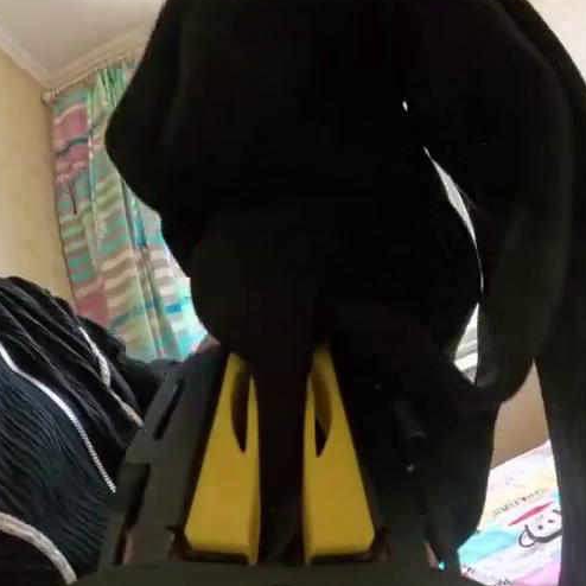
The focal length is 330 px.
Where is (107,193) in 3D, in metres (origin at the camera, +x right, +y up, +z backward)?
(-0.793, 0.453, -1.290)

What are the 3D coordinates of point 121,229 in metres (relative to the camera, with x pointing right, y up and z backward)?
(-0.702, 0.280, -1.266)

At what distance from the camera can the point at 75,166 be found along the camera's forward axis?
134.8cm

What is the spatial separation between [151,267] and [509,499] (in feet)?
4.829

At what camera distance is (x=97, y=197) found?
4.252ft

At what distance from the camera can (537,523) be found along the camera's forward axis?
571 mm

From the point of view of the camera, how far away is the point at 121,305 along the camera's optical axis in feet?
4.016

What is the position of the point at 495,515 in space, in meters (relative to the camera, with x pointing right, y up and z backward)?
(0.570, -0.580, -0.678)

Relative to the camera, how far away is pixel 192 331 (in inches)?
48.40

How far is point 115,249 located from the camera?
1.262m

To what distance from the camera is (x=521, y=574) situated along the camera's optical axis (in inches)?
17.60

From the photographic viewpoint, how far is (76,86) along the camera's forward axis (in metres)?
1.336

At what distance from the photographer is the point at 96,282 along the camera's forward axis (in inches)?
51.45
